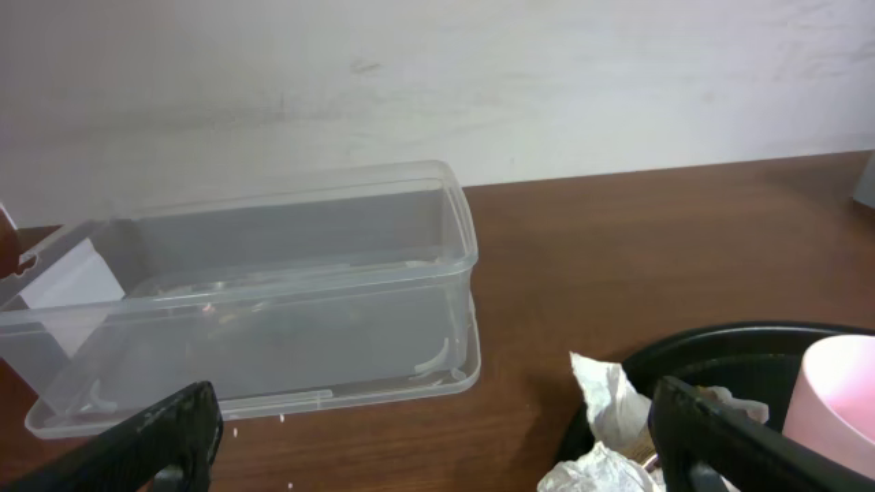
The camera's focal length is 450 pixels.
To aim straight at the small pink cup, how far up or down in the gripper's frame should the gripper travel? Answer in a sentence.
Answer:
Looking through the wrist camera, the vertical separation between the gripper's forward line and the small pink cup is 6.9 centimetres down.
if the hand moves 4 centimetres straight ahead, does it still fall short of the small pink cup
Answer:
yes
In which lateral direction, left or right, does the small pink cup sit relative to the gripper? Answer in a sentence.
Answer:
To grasp the small pink cup, the jaws have to slide right.
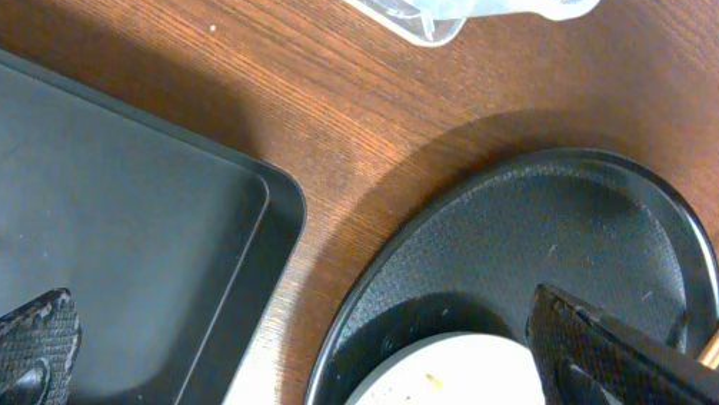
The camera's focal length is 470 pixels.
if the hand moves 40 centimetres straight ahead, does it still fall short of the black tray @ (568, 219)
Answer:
no
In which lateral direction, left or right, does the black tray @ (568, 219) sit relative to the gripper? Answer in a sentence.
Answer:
To grasp the black tray @ (568, 219), the jaws have to slide right.
